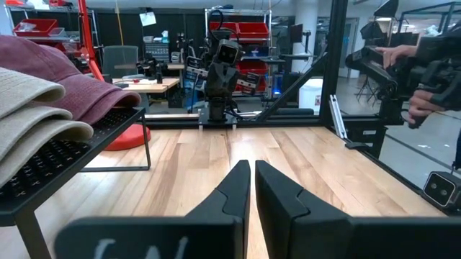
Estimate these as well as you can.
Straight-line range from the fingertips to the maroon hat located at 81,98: 32.9 centimeters.
